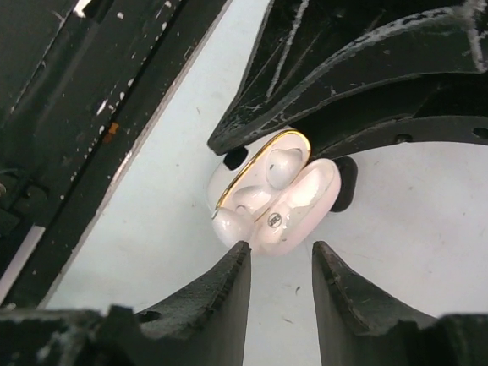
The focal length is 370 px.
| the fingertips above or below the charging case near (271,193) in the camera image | below |
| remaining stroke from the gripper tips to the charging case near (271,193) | 2.4 cm |
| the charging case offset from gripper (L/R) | left: 0.3 cm |
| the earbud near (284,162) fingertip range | 3.6 cm |
